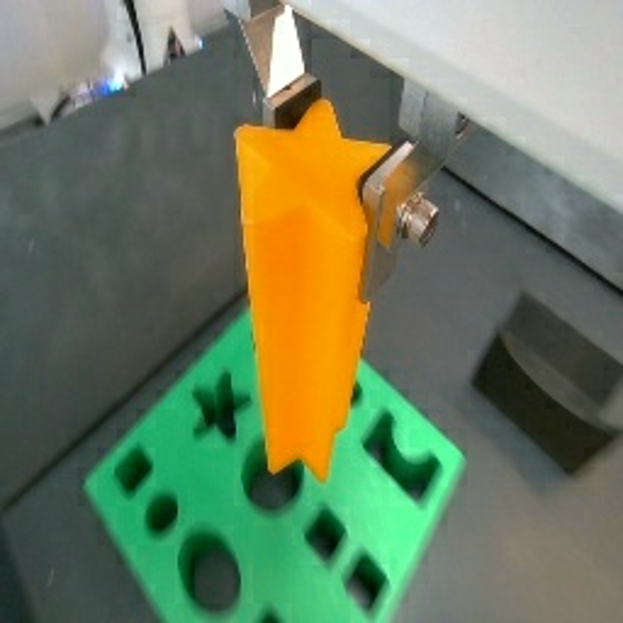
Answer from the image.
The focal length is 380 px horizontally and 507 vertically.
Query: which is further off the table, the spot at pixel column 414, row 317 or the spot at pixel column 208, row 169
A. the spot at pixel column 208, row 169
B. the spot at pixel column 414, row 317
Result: A
